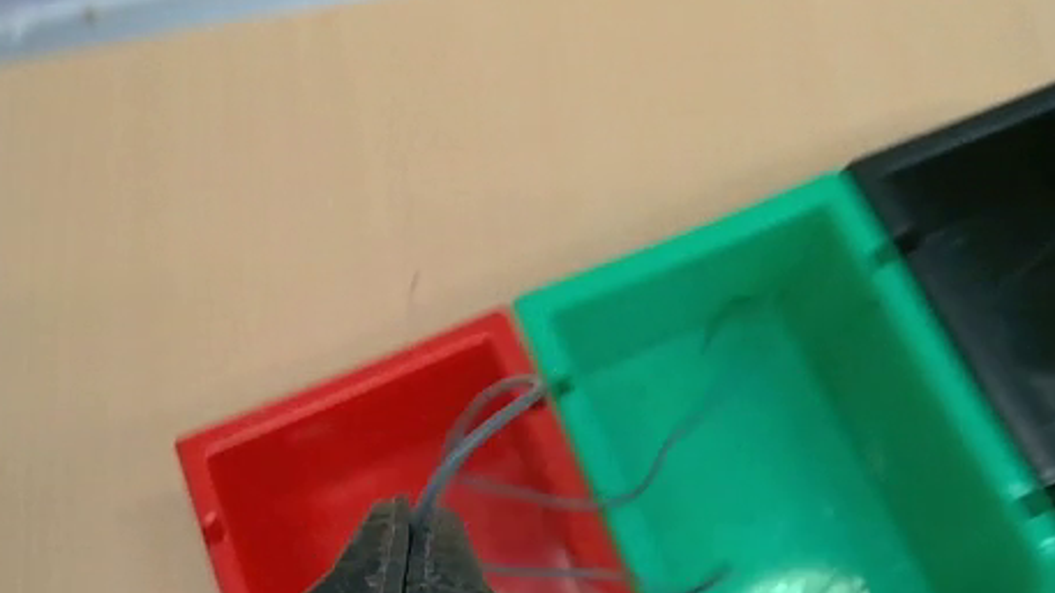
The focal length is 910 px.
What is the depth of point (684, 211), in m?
0.388
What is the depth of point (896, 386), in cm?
29.9
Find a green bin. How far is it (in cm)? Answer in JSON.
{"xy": [843, 478], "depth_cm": 34.7}
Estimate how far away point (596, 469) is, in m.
0.281
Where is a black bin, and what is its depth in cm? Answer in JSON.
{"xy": [1033, 213], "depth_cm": 35.6}
